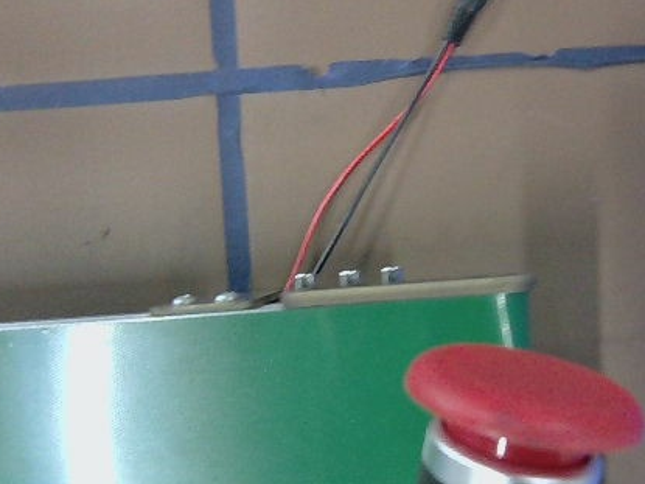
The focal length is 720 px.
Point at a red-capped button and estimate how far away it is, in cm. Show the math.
Location: (538, 413)
Edges: (407, 372), (634, 443)
Apparent size = sqrt((634 - 407)**2 + (443 - 372)**2) = 238 px
True size ~ 4.3 cm
Depth = focal length * true size / apparent size = 720 * 4.3 / 238 = 13.0 cm
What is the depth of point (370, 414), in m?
0.243
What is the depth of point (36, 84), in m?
0.297
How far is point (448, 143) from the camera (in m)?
0.295
